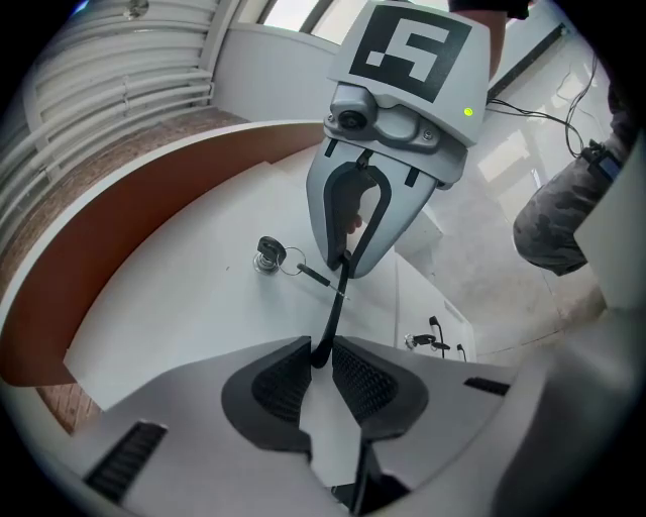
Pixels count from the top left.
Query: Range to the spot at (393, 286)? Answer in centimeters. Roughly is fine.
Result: Maybe 23 cm.
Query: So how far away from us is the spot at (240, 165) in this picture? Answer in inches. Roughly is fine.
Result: Estimated at 7 in.
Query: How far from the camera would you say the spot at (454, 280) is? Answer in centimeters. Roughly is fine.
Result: Estimated at 54 cm.
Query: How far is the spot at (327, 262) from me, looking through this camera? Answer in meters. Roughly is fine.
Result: Depth: 0.15 m.
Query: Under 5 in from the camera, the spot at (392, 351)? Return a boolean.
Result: True
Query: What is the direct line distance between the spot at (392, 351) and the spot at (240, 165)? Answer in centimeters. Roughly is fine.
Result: Just about 25 cm.
